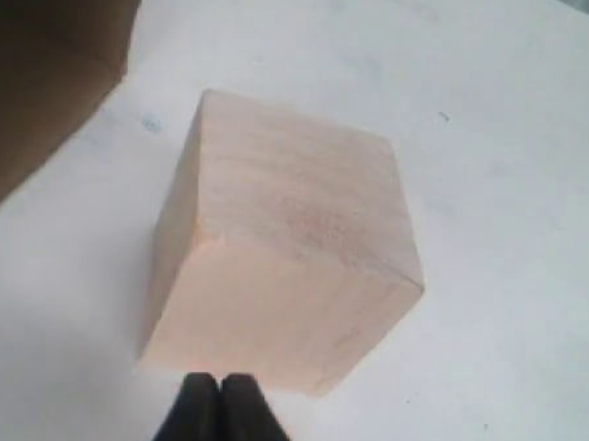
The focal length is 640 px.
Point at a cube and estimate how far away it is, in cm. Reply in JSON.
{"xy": [286, 268], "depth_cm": 15.5}
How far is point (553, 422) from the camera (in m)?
0.221
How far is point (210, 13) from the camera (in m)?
0.346
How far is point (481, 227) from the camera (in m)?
0.285
